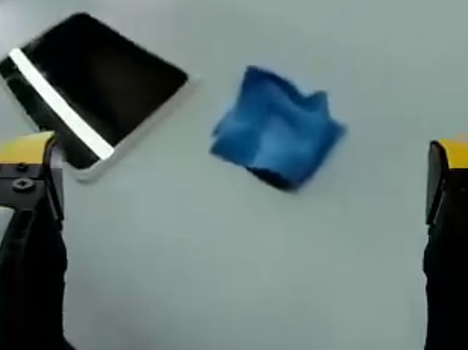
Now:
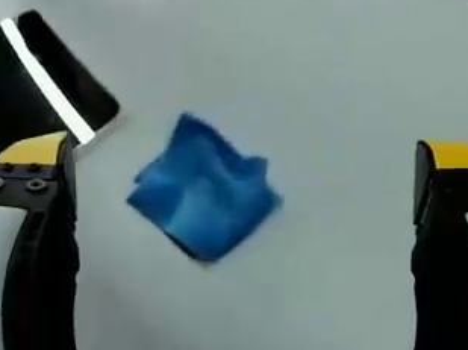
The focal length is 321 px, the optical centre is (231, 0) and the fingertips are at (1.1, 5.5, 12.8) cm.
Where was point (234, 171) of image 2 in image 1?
[303, 105]
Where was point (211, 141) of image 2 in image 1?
[277, 85]
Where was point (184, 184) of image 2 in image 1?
[258, 126]
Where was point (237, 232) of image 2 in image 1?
[315, 156]
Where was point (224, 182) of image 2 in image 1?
[296, 116]
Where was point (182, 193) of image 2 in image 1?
[259, 134]
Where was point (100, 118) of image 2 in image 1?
[168, 89]
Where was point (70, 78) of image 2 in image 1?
[132, 60]
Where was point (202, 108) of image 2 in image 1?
[259, 62]
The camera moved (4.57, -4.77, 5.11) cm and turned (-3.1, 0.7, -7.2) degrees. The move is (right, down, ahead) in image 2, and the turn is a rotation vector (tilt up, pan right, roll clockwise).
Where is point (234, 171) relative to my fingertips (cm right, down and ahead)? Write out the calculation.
In image 1: (303, 105)
Lens distortion: too large to triangulate
Depth by eye ≈ 22.7 cm
Right of the camera ≈ 0.3 cm
Down from the camera ≈ 13.5 cm
From the fingertips = (right, down, depth) − fingertips = (0.3, 13.5, 22.7) − (1.1, 5.5, 12.8) = (-0.8, 8.0, 9.9) cm
Between the fingers? no
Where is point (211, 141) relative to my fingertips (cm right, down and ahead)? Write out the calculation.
In image 1: (277, 85)
Lens distortion: too large to triangulate
Depth by eye ≈ 24.6 cm
Right of the camera ≈ -1.7 cm
Down from the camera ≈ 11.6 cm
From the fingertips = (right, down, depth) − fingertips = (-1.7, 11.6, 24.6) − (1.1, 5.5, 12.8) = (-2.8, 6.1, 11.8) cm
Between the fingers? no
